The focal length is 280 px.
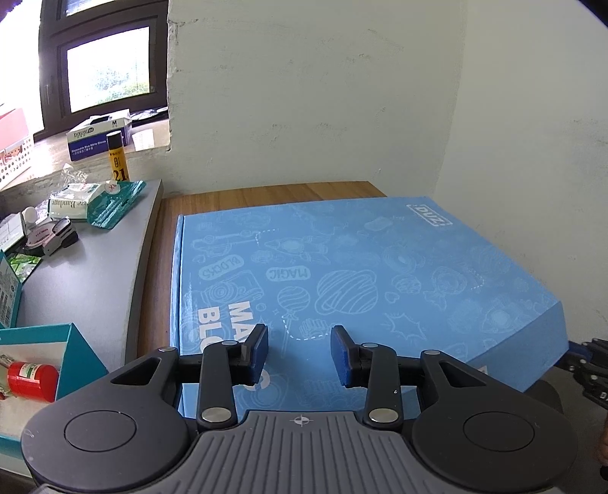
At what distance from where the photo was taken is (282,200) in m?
0.458

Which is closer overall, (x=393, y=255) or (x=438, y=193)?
(x=393, y=255)

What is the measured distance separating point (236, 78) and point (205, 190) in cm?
21.5

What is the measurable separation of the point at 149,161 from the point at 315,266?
0.395m

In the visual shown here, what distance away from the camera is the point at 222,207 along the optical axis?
427 millimetres

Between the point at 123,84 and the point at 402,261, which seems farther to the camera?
the point at 123,84

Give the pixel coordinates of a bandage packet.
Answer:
(72, 201)

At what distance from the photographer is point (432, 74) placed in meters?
0.447

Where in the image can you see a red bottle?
(32, 380)

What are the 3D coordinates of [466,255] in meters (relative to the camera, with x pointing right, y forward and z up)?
(0.176, 0.264, 0.010)

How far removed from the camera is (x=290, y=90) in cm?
42.6

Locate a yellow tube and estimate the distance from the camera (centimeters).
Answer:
(116, 155), 35.5 centimeters

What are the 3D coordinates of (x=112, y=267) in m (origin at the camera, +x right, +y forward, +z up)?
(-0.198, 0.254, -0.003)

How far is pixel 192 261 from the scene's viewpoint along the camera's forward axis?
22.9cm

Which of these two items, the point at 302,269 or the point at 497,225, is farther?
the point at 497,225

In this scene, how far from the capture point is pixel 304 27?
354 millimetres

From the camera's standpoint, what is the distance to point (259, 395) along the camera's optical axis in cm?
14.1

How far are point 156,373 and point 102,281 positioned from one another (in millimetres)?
227

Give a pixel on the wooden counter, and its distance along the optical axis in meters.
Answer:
(236,200), 0.451 meters

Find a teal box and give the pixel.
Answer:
(45, 364)

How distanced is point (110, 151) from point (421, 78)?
59.2cm

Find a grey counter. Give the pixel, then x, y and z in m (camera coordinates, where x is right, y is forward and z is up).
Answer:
(87,274), at (-0.227, 0.242, -0.010)

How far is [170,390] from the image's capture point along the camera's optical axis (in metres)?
0.074
